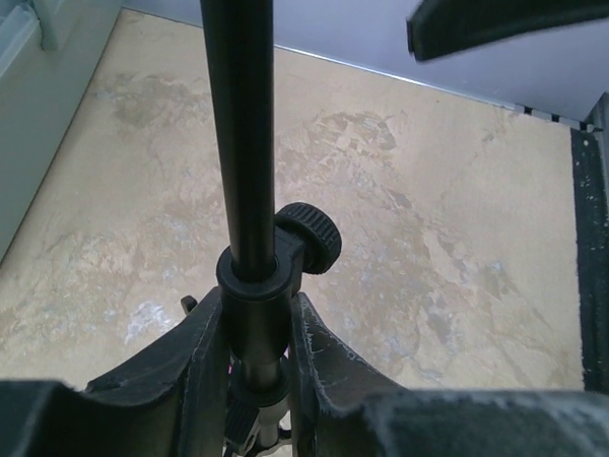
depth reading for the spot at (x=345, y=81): 18.5 inches.
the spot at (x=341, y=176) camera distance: 15.1 inches.
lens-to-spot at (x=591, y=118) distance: 19.6 inches.
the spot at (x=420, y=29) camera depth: 4.7 inches.
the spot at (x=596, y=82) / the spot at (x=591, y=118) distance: 1.6 inches.
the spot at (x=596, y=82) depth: 18.8 inches.
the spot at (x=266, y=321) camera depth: 4.1 inches.
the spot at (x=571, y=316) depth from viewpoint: 12.7 inches.
